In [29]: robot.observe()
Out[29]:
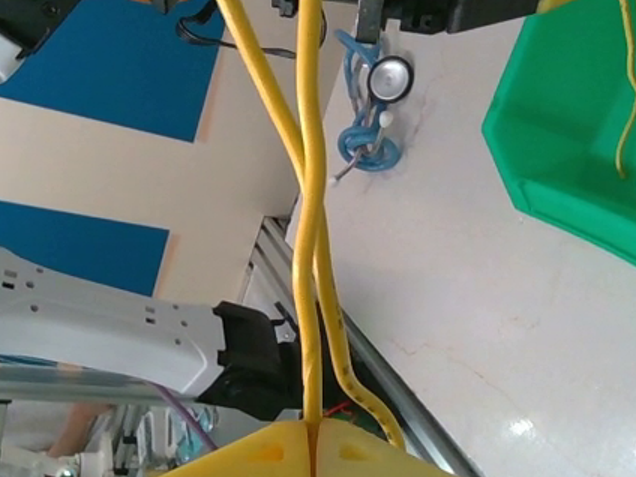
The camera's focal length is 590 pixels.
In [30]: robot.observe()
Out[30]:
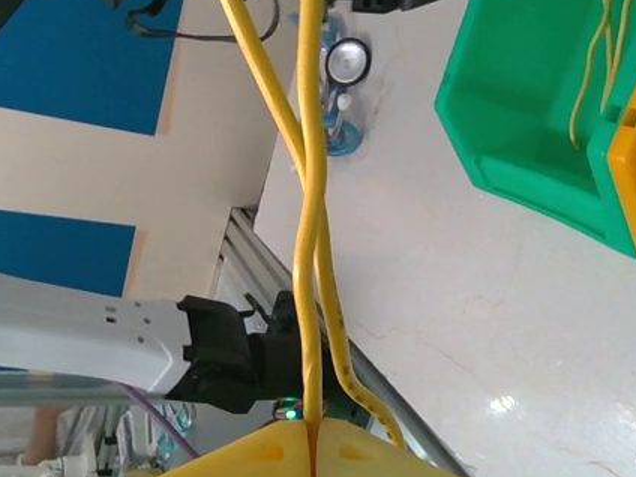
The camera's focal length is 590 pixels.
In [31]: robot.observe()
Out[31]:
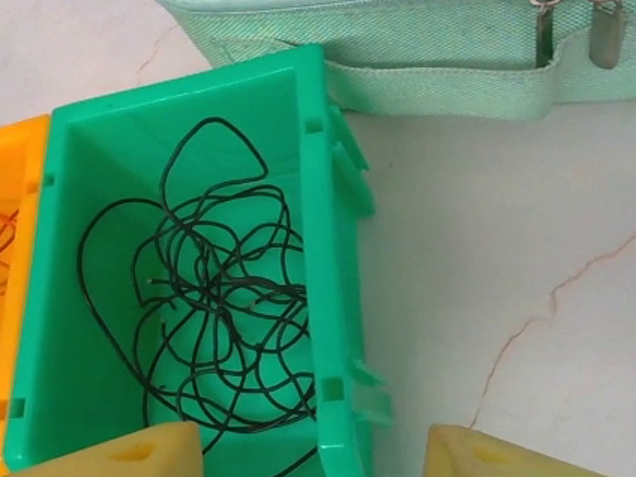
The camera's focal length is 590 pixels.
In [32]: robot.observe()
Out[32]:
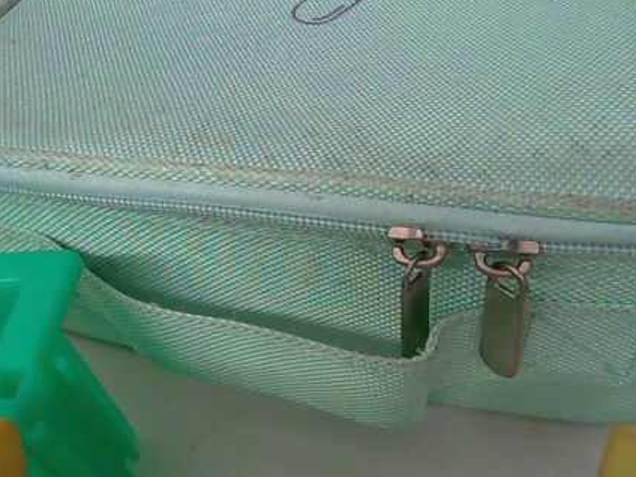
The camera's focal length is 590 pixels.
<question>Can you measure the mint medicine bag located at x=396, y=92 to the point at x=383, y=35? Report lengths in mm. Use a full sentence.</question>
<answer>In the real scene, the mint medicine bag located at x=396, y=92 and the point at x=383, y=35 are separated by 30 millimeters, point to point.</answer>
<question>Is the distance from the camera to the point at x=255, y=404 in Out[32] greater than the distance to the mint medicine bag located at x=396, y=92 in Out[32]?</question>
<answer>Yes</answer>
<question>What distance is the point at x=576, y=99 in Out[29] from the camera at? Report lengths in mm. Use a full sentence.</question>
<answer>The point at x=576, y=99 in Out[29] has a depth from the camera of 345 millimeters.</answer>
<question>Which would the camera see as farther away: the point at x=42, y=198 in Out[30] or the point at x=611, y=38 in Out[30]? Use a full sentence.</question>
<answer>Measured from the camera, the farther of the point at x=42, y=198 in Out[30] and the point at x=611, y=38 in Out[30] is the point at x=42, y=198 in Out[30].</answer>
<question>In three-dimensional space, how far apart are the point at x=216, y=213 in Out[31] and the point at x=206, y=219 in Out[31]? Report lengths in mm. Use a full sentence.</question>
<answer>From the point at x=216, y=213 in Out[31] to the point at x=206, y=219 in Out[31] it is 6 millimeters.</answer>
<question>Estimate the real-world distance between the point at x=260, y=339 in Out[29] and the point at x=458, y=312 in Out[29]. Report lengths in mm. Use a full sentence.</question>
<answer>The distance from the point at x=260, y=339 in Out[29] to the point at x=458, y=312 in Out[29] is 171 millimeters.</answer>
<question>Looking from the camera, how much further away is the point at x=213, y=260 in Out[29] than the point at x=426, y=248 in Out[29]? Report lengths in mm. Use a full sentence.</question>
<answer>Seen from the camera, the point at x=213, y=260 in Out[29] lies further off than the point at x=426, y=248 in Out[29] by about 336 millimeters.</answer>
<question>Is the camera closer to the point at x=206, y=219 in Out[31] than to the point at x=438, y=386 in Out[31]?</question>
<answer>No</answer>
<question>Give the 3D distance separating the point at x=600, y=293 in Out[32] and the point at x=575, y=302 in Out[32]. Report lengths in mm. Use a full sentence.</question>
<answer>The point at x=600, y=293 in Out[32] and the point at x=575, y=302 in Out[32] are 6 millimeters apart.</answer>
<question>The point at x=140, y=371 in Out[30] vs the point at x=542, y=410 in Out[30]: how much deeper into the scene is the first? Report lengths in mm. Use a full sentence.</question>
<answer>Relative to the camera, the point at x=140, y=371 in Out[30] is deeper than the point at x=542, y=410 in Out[30] by 110 millimeters.</answer>
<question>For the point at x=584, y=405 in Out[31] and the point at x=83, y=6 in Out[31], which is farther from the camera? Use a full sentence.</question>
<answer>Comparing the point at x=83, y=6 in Out[31] and the point at x=584, y=405 in Out[31], the more distant object is the point at x=83, y=6 in Out[31].</answer>
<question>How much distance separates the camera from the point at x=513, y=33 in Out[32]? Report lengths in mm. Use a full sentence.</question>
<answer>The point at x=513, y=33 in Out[32] sits 159 millimeters from the camera.</answer>
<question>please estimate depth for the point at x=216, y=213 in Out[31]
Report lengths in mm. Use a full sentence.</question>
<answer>The camera sees the point at x=216, y=213 in Out[31] at a depth of 289 millimeters.</answer>
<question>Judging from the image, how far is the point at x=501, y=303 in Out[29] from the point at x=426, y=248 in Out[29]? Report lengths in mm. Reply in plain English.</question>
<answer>Straight-line distance, the point at x=501, y=303 in Out[29] to the point at x=426, y=248 in Out[29]: 99 millimeters.</answer>
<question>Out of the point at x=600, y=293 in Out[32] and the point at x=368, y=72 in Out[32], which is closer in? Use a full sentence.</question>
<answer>The nearer to the camera, of the point at x=600, y=293 in Out[32] and the point at x=368, y=72 in Out[32], is the point at x=600, y=293 in Out[32].</answer>
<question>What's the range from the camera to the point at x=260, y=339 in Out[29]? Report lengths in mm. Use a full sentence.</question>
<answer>The point at x=260, y=339 in Out[29] is at a depth of 510 millimeters.</answer>
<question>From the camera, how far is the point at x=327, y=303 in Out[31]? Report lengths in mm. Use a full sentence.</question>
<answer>Relative to the camera, the point at x=327, y=303 in Out[31] sits at a depth of 181 millimeters.</answer>
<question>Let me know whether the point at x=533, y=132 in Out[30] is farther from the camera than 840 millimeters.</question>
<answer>No</answer>
